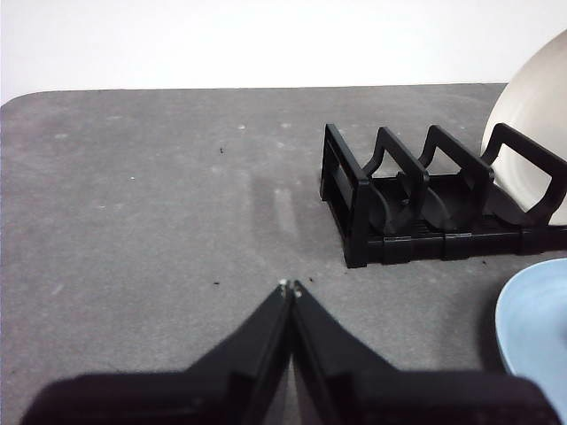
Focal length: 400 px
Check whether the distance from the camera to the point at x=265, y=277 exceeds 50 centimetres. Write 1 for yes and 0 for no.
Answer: 0
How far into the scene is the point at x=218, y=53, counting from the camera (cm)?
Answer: 70.3 centimetres.
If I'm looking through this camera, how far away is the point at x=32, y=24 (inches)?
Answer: Depth: 25.3 inches.
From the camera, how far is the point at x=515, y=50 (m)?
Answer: Approximately 0.767 metres.
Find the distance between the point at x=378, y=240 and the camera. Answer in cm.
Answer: Its depth is about 31.7 centimetres.
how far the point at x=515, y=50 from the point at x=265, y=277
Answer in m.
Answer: roughly 0.733 metres
